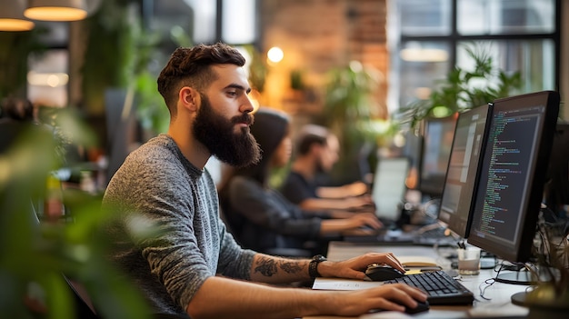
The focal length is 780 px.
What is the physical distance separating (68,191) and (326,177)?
21.4 ft

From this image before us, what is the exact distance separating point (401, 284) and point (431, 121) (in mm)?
2243

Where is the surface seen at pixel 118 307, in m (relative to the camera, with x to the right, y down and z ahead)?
(-0.16, 0.14, 0.73)

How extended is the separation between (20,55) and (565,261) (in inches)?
281

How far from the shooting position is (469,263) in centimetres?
213

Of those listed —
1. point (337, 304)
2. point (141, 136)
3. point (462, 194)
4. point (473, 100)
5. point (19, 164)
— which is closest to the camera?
point (19, 164)

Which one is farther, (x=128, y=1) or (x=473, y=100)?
(x=128, y=1)

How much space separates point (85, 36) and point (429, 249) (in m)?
6.58

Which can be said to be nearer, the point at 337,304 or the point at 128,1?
the point at 337,304

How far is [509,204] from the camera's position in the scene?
1.58 metres

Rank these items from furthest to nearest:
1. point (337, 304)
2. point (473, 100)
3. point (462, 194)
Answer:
point (473, 100)
point (462, 194)
point (337, 304)

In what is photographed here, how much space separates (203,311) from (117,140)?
10.5ft

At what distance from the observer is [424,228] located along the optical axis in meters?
3.49

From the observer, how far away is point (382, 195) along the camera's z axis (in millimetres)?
4789

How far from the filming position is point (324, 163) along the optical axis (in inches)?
232

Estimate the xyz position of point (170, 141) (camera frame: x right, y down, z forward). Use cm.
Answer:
(-29, -5, 196)

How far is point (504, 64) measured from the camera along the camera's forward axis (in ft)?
28.3

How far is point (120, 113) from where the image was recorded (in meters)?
5.27

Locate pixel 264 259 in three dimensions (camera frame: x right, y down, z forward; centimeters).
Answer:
(-6, 29, 223)

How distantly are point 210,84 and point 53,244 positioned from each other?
1253 millimetres

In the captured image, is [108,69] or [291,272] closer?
[291,272]

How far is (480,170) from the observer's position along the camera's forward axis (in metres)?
1.91

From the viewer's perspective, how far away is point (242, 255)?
2.27 m
